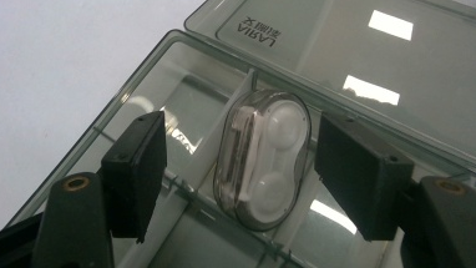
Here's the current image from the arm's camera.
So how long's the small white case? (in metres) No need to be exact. 0.06 m
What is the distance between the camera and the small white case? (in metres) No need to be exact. 0.12 m
